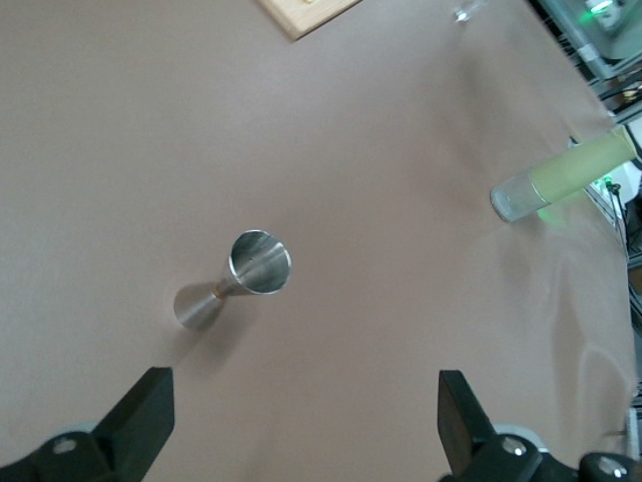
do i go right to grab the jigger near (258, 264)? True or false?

false

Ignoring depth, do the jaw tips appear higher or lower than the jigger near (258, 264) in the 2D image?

lower

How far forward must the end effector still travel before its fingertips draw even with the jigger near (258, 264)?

16.0 cm

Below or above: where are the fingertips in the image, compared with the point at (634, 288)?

below

